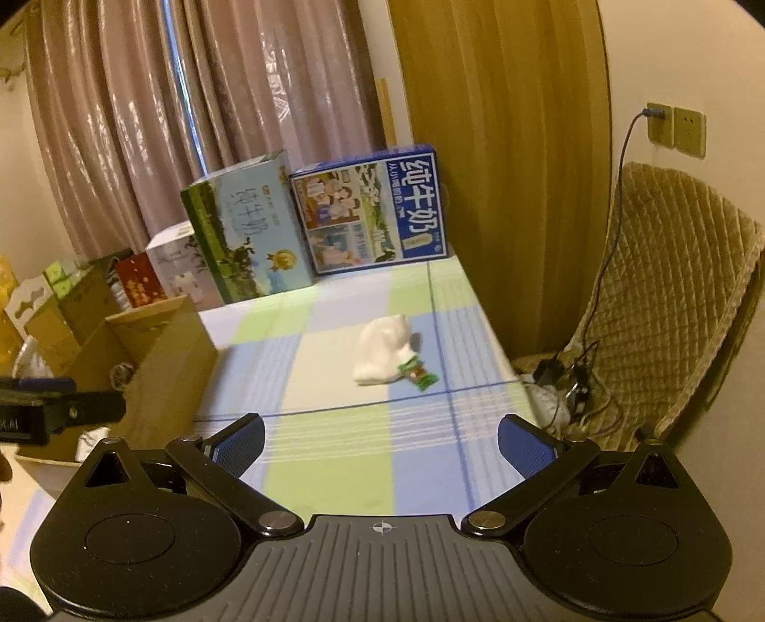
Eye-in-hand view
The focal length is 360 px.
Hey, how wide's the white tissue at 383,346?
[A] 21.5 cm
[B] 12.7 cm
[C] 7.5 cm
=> C
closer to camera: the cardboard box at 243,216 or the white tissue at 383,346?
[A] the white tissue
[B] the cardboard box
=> A
